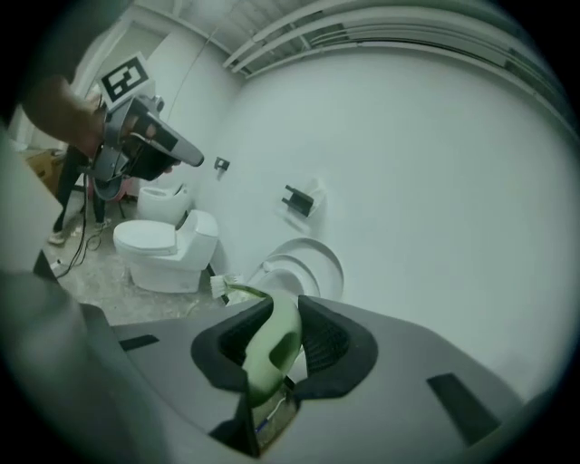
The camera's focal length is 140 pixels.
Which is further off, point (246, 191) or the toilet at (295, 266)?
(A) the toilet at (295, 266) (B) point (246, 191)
B
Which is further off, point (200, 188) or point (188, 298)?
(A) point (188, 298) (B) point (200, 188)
B
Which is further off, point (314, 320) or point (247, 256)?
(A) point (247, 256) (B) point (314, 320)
A
